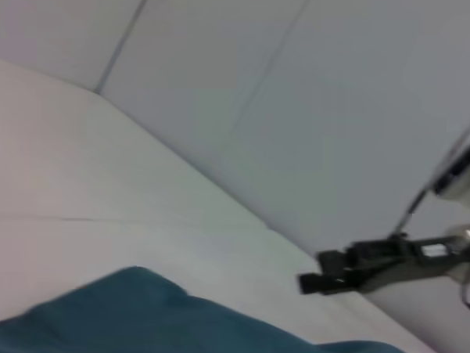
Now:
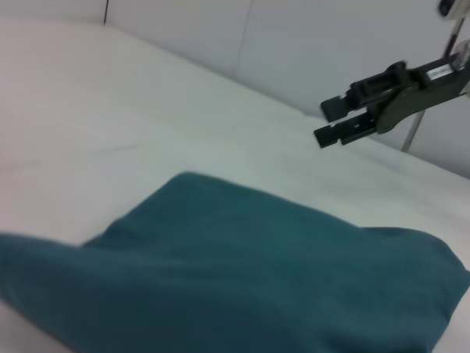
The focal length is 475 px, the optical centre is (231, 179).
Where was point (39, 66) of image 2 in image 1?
[17, 115]
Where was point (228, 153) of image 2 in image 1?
[184, 254]
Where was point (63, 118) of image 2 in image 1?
[23, 174]
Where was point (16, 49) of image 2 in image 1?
out of view
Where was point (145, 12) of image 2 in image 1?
[140, 94]
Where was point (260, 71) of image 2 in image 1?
[234, 178]
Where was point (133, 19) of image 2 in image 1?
[126, 96]
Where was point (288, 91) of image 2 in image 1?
[257, 204]
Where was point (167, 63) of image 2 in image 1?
[147, 145]
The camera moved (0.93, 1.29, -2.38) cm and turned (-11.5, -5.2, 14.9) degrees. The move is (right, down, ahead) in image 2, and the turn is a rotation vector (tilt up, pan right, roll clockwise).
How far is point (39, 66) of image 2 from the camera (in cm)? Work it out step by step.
Match in image 1: (17, 115)
Lens distortion: small
Corrected for the turn = (17, 115) rotated by (11.5, 5.2, -14.9) degrees = (39, 72)
Disparity in y = 72 - 66 = 6 px, too small to triangulate
Estimated depth ≈ 72.6 cm
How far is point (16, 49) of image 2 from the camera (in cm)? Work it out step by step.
Match in image 1: out of view, so can't triangulate
Estimated depth ≈ 77.0 cm
